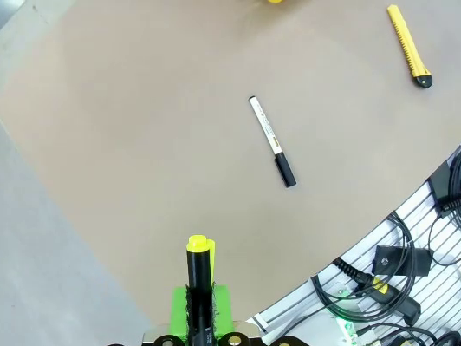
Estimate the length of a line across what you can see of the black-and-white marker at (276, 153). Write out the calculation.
True size ≈ 13.7 cm
Edge pixels: (253, 97), (291, 186)
Size in the image = √((291 - 253)² + (186 - 97)²) = 97 px
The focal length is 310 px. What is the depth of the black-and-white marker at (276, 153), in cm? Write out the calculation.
Depth = focal length × true size / size in the image = 310 × 13.7 / 97 = 43.8 cm
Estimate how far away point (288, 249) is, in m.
0.45
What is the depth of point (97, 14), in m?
0.43
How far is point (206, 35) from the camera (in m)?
0.41
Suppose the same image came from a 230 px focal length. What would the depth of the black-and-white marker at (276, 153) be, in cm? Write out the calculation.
Depth = focal length × true size / size in the image = 230 × 13.7 / 97 = 32.5 cm
